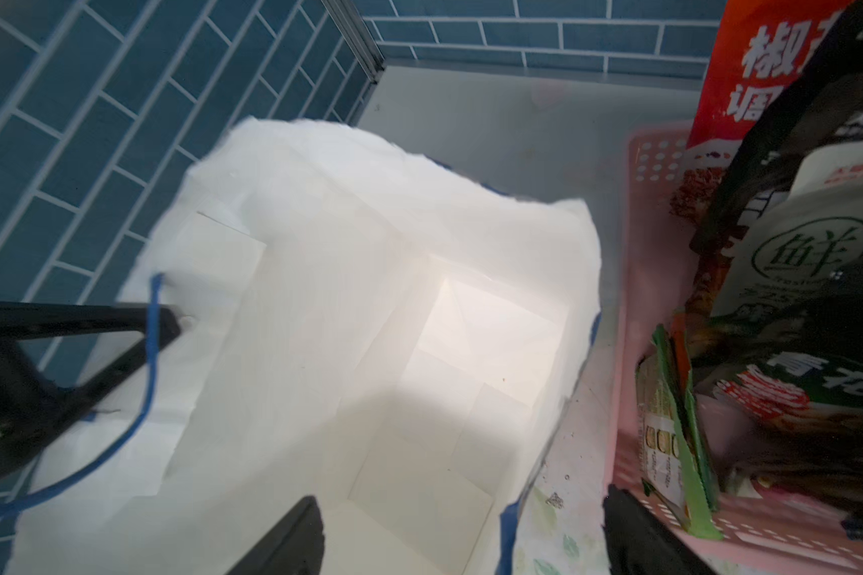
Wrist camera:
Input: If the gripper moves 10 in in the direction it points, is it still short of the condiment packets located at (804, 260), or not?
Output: no
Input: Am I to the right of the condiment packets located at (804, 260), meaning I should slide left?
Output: no
